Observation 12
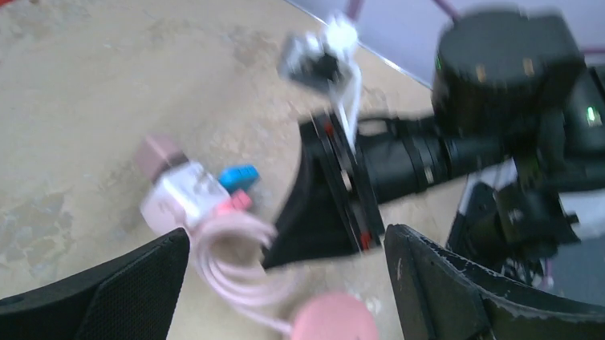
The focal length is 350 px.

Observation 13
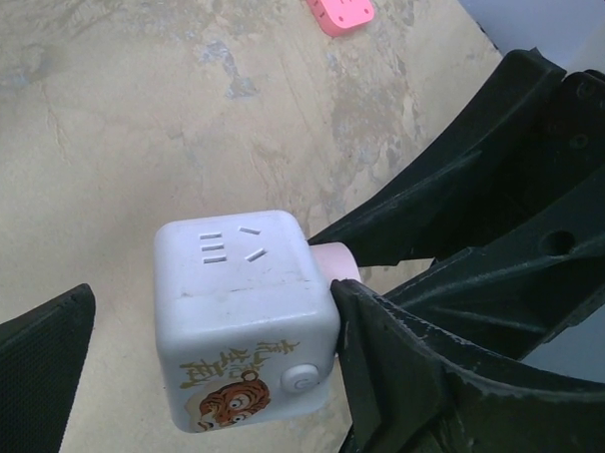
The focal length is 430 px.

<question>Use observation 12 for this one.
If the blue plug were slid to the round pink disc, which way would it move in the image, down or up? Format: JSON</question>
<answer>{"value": "down"}</answer>
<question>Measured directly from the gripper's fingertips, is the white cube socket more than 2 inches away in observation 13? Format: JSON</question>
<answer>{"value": false}</answer>
